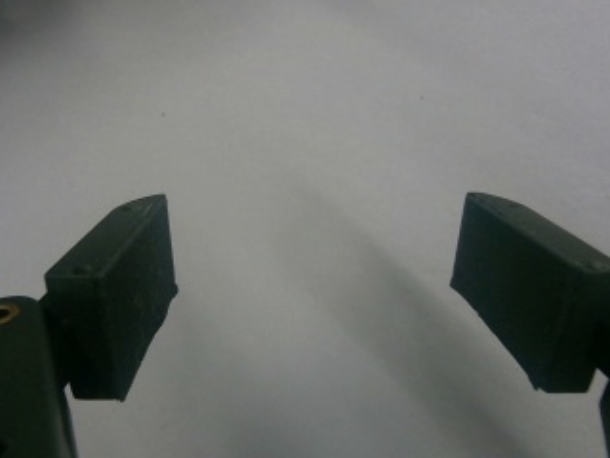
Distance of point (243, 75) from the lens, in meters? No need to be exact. around 0.19 meters
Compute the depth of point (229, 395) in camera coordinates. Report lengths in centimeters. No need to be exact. around 13 centimeters
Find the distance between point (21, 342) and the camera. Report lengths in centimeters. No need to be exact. around 6 centimeters
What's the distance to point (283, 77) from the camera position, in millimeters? around 181 millimeters
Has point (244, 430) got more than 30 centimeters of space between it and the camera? no
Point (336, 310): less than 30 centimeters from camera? yes
